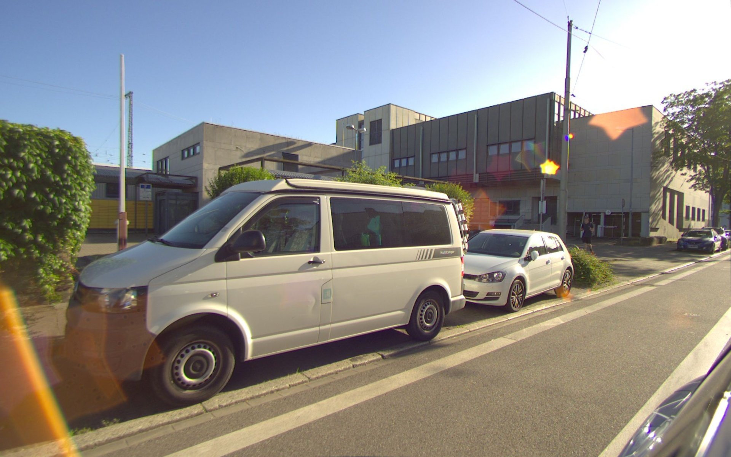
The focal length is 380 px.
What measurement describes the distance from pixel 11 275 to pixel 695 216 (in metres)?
61.2

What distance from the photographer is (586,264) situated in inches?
415

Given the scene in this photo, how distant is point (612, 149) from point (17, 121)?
41475mm

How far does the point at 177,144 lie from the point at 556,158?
116ft

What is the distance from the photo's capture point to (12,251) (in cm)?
526

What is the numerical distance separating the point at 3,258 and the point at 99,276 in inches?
138

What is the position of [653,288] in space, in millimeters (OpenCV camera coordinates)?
(7397, 1576, 9555)

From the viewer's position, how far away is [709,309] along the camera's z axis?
7.09 m

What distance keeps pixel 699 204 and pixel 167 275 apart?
62967 mm

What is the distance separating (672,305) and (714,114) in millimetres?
32305

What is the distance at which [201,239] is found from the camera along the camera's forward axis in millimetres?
3405

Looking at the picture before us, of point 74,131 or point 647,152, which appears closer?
point 74,131

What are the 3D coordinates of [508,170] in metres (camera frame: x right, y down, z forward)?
(15.28, -5.36, 38.99)

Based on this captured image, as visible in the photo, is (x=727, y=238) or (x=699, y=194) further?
(x=699, y=194)

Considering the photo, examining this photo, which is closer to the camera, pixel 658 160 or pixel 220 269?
pixel 220 269

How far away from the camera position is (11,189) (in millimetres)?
5132

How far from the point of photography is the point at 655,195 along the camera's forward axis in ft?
109

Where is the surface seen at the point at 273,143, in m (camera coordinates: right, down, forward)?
(-5.86, -5.22, 25.34)

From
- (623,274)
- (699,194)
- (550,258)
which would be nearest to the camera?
(550,258)

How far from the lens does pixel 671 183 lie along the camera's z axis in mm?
37245

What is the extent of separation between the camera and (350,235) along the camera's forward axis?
421 centimetres

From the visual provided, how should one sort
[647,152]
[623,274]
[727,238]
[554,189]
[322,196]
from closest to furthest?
[322,196] → [623,274] → [727,238] → [647,152] → [554,189]

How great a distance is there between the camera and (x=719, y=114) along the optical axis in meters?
29.1
